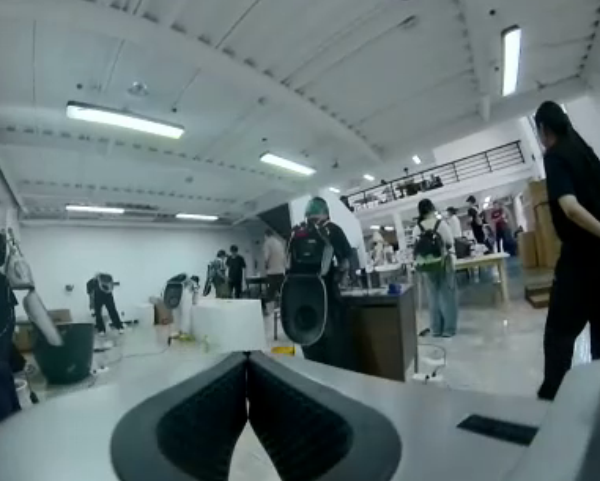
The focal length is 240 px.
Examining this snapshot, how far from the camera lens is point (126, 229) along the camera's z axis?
418.6cm

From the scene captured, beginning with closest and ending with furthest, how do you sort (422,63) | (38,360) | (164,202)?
1. (38,360)
2. (422,63)
3. (164,202)

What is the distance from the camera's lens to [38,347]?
1.365 metres

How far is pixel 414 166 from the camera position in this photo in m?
6.834

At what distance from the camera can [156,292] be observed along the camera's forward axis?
4.388 m

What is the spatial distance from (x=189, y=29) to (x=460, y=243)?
15.376ft

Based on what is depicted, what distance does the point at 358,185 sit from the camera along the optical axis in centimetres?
646.9

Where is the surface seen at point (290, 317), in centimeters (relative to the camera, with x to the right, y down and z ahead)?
(-5.4, 53.1, 160.9)

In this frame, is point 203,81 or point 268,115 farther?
point 268,115

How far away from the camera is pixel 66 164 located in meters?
2.366

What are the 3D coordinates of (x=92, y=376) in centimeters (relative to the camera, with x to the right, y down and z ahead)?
(-217.4, 154.1, 176.3)

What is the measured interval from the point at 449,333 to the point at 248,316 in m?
2.682

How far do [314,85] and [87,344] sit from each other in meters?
3.744

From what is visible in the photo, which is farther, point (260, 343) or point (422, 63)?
point (260, 343)

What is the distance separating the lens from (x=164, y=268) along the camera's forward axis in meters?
4.641

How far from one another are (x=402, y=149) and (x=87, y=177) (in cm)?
557.0

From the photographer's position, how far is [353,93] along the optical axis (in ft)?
8.687

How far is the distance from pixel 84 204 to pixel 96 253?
3.442 feet

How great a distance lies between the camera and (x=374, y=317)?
1.649 metres

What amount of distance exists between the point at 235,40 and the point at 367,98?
71.72 inches

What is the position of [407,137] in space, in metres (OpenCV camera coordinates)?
(1.938, -1.767, 4.004)

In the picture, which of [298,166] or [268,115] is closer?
[268,115]

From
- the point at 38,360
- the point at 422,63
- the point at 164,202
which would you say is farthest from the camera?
the point at 164,202
